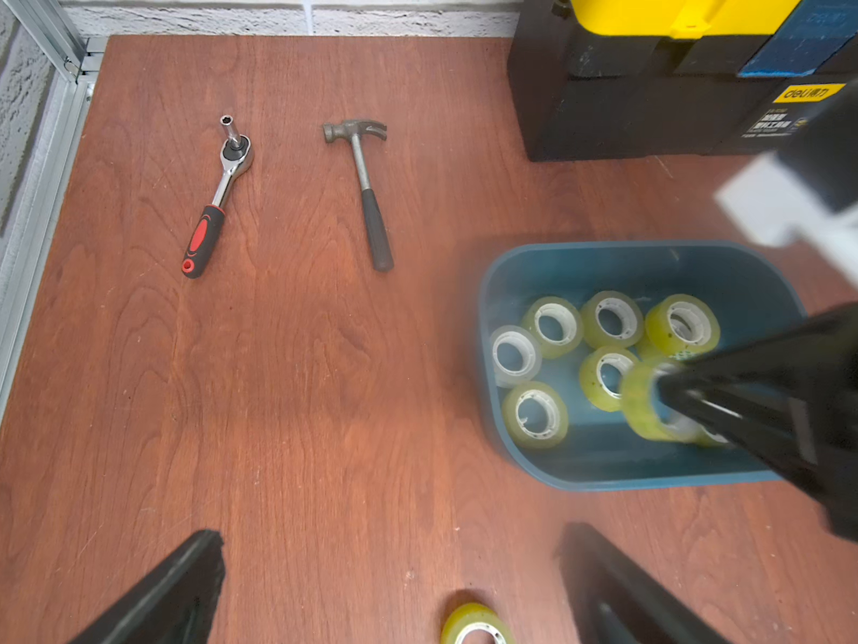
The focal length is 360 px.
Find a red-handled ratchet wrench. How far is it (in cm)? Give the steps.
Pixel: (236, 156)
Edges: (199, 275), (238, 131)
Size in the image = sqrt((238 - 199)^2 + (275 - 131)^2) = 149 px
Actual size ≈ 14.3 cm
Distance from the camera = focal length * actual size / size in the image = 360 * 14.3 / 149 = 34.6 cm
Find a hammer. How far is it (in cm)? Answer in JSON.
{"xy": [351, 129], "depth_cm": 38.0}
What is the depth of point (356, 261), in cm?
34.5
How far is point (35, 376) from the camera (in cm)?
30.1
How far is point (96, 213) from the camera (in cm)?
35.3
